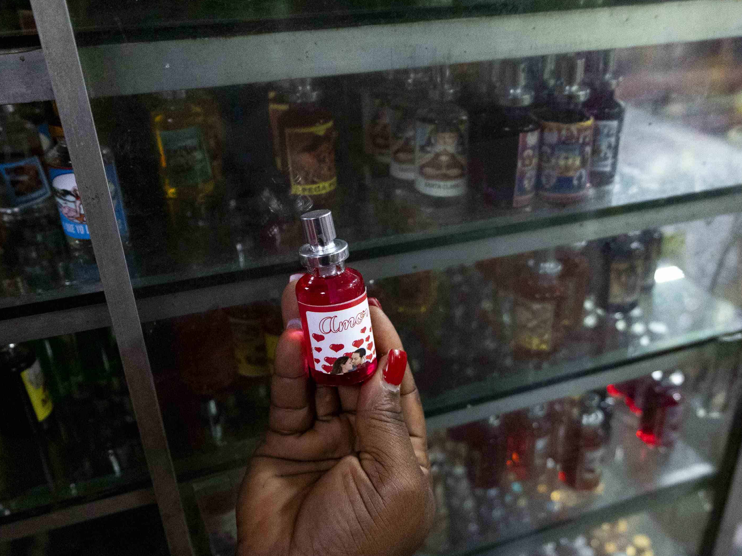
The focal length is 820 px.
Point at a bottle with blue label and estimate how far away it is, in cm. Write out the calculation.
Location: (76, 204)
Opposite edges: (59, 124), (95, 276)
Size in the image = sqrt((95 - 59)**2 + (276 - 124)**2) = 156 px
Physical size ~ 8.6 cm
Distance = focal length * physical size / size in the image = 820 * 8.6 / 156 = 45.2 cm
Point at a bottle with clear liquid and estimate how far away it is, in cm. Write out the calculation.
Location: (443, 144)
Opposite edges: (440, 201), (445, 67)
Size in the image = sqrt((445 - 440)**2 + (201 - 67)**2) = 134 px
Physical size ~ 8.5 cm
Distance = focal length * physical size / size in the image = 820 * 8.5 / 134 = 52.0 cm
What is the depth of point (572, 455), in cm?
67.5
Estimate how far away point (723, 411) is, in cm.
65.5
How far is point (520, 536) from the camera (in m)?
0.65
